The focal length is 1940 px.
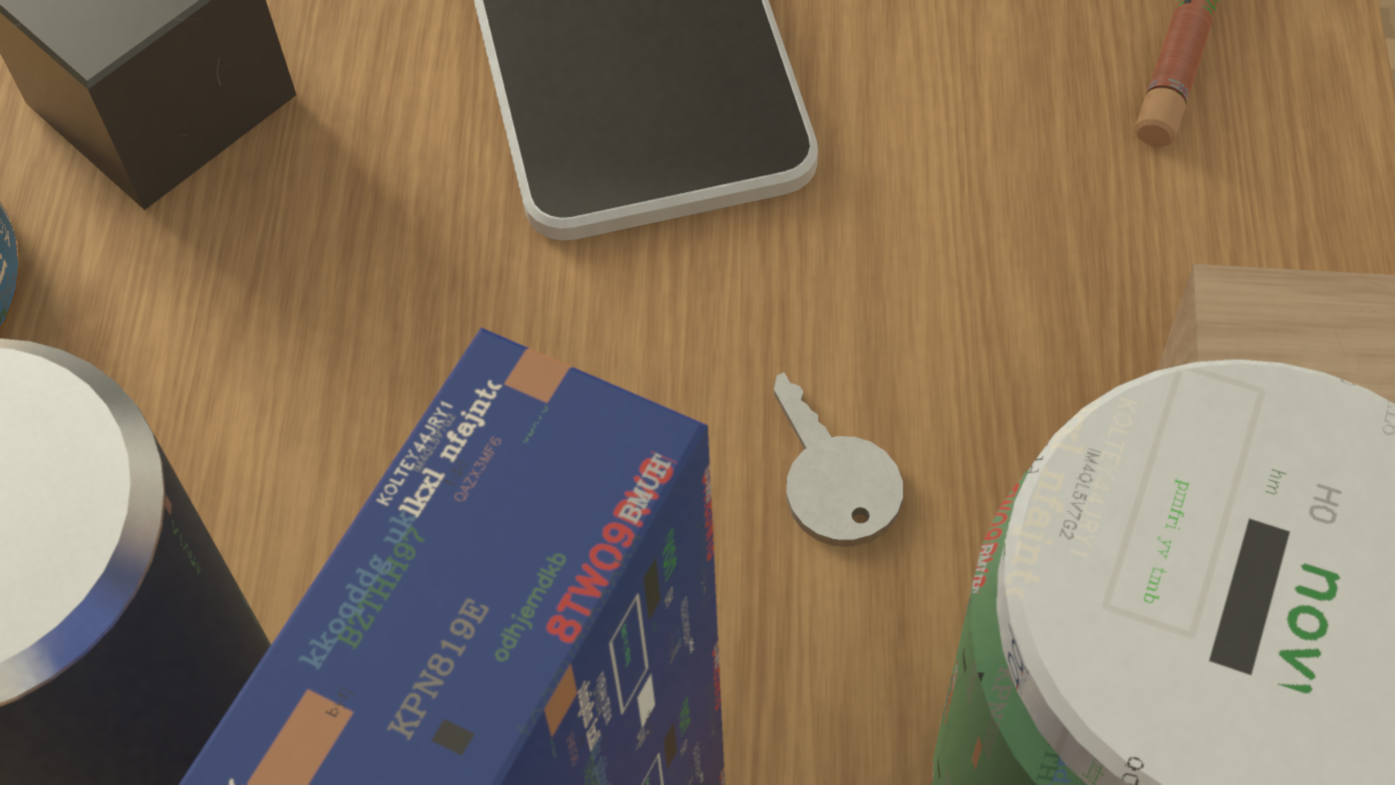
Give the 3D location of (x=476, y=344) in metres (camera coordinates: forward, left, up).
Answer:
(0.253, 0.029, 0.006)

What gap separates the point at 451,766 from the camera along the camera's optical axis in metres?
0.23

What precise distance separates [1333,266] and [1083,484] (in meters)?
0.18

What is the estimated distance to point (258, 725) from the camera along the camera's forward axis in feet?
0.75

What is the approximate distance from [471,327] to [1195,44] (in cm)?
19.1

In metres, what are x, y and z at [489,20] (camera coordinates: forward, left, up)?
(0.491, 0.053, 0.094)

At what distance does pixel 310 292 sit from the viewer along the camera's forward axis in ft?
1.51

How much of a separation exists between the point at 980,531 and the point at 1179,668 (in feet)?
0.44

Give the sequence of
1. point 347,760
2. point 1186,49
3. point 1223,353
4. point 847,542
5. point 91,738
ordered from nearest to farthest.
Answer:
1. point 347,760
2. point 91,738
3. point 1223,353
4. point 847,542
5. point 1186,49

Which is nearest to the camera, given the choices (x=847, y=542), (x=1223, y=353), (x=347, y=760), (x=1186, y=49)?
(x=347, y=760)

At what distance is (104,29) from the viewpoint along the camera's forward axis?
0.44 meters

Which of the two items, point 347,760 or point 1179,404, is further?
point 1179,404

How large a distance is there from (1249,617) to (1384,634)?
2.0cm

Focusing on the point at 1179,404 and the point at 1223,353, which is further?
the point at 1223,353

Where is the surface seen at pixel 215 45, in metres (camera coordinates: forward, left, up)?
(0.456, 0.113, 0.081)

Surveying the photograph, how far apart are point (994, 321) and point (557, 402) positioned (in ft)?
0.73

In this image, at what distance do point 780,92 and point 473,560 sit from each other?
0.26 meters

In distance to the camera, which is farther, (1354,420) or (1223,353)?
(1223,353)

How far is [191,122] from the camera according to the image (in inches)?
18.34

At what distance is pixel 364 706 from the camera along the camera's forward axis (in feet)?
0.75

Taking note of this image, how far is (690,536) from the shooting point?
10.32 inches

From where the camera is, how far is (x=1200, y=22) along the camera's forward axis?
482 millimetres

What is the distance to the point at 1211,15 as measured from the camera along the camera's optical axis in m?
0.49
